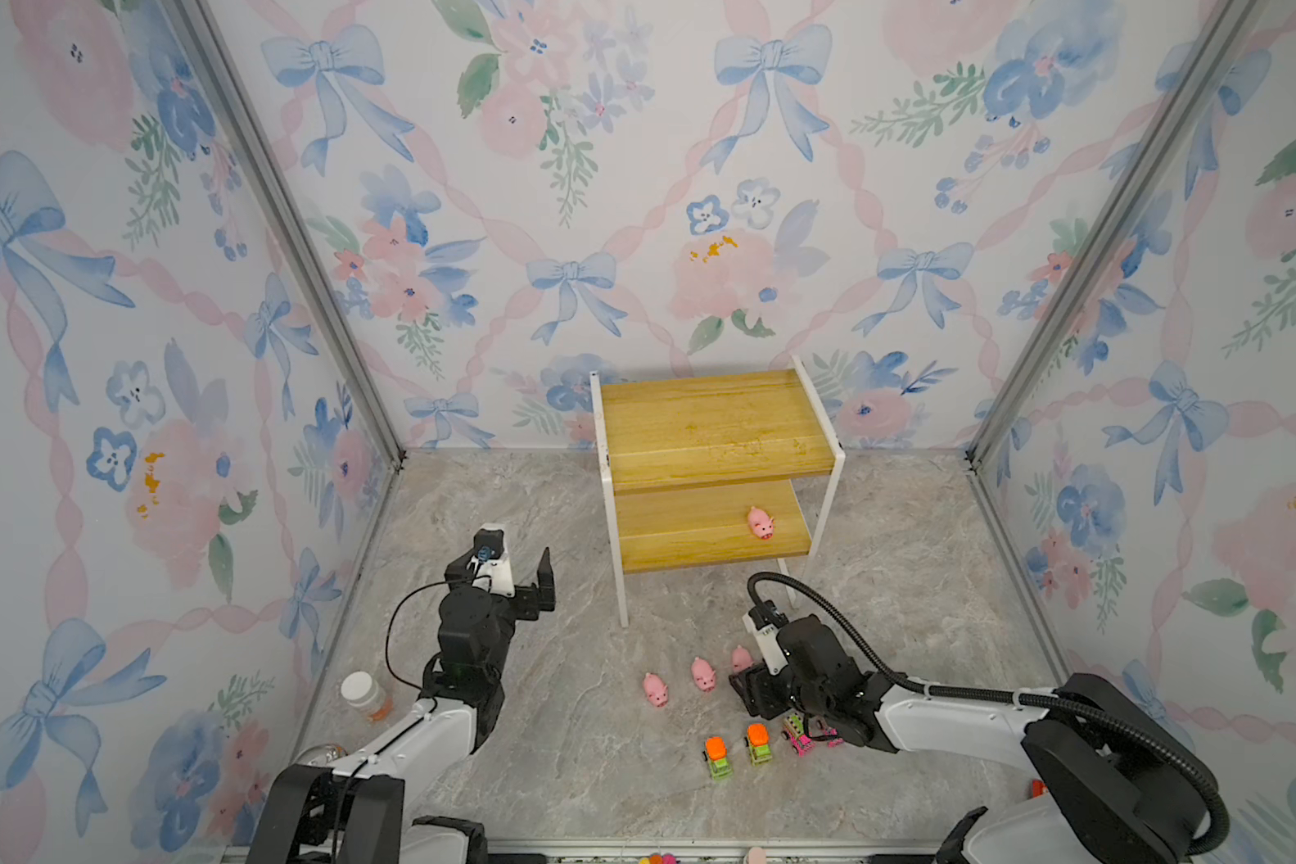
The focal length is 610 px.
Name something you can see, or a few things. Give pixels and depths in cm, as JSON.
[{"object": "white cap orange bottle", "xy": [360, 690], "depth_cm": 83.5}, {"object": "white wooden two-tier shelf", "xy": [719, 471], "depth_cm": 74.9}]
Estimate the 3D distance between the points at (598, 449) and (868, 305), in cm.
57.4
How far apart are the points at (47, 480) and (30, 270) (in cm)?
17.7
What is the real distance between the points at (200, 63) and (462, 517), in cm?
69.7
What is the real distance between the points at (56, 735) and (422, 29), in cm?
84.2
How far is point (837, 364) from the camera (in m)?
1.107
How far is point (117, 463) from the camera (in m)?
0.602
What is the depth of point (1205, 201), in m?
0.757
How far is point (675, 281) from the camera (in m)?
0.984
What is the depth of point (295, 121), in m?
0.801
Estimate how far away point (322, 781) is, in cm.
46.5
